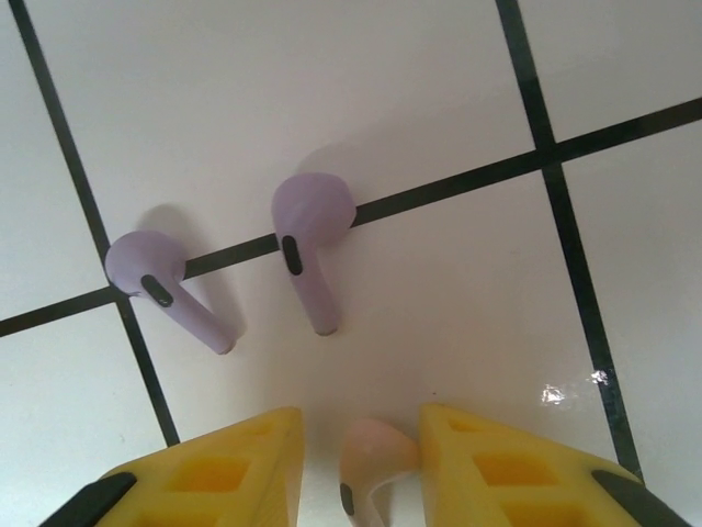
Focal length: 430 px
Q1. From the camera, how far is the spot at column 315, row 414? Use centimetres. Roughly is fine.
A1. 10 cm.

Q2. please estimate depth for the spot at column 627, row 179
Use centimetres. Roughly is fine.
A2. 8 cm.

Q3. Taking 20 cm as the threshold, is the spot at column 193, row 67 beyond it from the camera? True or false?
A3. False.

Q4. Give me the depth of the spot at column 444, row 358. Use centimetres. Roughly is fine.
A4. 9 cm.

